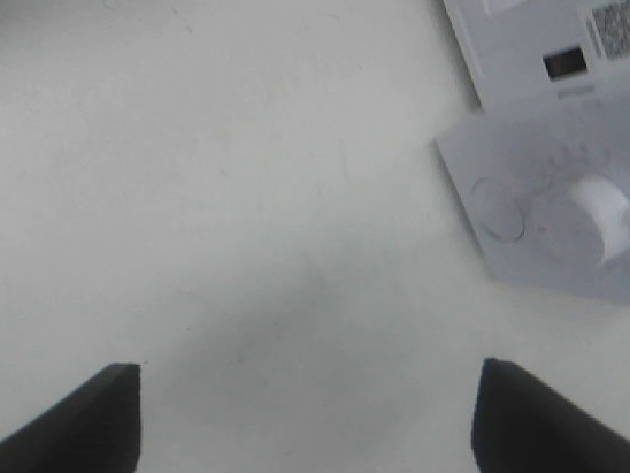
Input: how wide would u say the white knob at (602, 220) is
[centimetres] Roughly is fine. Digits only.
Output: 4
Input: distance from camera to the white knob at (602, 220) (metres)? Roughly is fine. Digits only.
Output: 0.21
